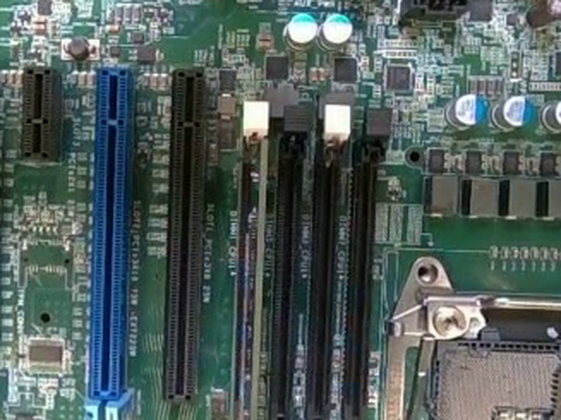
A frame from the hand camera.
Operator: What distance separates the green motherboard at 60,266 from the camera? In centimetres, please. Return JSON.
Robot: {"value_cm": 19}
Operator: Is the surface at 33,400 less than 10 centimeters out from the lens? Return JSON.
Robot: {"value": false}
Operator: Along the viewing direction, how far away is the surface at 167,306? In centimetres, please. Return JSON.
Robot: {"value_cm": 18}
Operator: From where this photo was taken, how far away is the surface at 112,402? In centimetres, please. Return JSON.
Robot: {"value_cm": 18}
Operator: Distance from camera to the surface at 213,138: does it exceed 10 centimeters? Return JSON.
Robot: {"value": true}
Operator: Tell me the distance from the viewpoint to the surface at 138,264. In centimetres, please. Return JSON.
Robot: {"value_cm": 19}
